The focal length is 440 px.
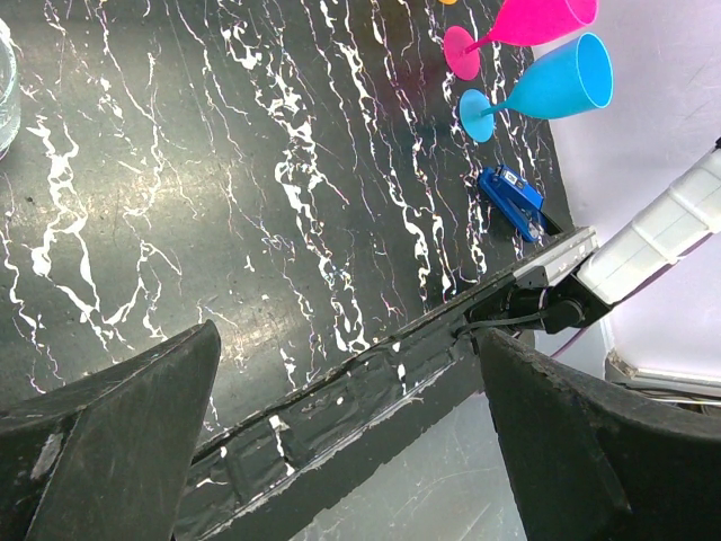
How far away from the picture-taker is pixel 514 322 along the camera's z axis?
1.949ft

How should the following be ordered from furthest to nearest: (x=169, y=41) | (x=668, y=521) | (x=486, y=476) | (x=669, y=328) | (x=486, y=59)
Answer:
(x=669, y=328), (x=486, y=59), (x=486, y=476), (x=169, y=41), (x=668, y=521)

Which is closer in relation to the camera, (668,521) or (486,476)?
(668,521)

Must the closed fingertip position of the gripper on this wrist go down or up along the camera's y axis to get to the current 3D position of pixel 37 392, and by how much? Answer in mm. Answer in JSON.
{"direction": "down", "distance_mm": 66}

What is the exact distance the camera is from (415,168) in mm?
545

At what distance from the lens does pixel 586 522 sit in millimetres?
80

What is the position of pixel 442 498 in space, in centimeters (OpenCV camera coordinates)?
(11.1, 28.0, 54.5)

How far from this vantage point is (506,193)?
24.29 inches

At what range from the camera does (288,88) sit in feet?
1.46

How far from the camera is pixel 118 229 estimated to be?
1.136 ft

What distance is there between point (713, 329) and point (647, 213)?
0.42 metres

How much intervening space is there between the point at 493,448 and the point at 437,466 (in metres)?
0.11

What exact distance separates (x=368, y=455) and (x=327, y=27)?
1.536 ft

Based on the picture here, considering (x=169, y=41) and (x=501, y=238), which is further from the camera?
(x=501, y=238)

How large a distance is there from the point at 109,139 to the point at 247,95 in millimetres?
132

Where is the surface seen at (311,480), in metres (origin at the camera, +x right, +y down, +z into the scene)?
(-0.041, 0.206, 0.437)

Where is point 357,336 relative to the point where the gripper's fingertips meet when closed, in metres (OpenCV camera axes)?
(0.007, 0.049, 0.331)

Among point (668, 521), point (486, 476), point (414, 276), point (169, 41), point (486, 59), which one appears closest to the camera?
point (668, 521)

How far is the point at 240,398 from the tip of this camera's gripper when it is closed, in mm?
284

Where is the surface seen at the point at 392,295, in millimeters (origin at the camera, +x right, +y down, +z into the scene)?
(46, 26, 513)

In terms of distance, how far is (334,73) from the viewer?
1.573 feet

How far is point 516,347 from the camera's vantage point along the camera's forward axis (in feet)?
0.38

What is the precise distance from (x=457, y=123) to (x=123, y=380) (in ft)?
1.93

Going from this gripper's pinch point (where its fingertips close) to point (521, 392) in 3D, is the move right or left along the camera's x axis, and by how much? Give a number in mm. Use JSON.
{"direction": "right", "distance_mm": 44}

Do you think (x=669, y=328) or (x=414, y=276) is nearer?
(x=414, y=276)

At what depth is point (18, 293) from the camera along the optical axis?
306mm

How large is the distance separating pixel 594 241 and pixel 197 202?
2.342ft
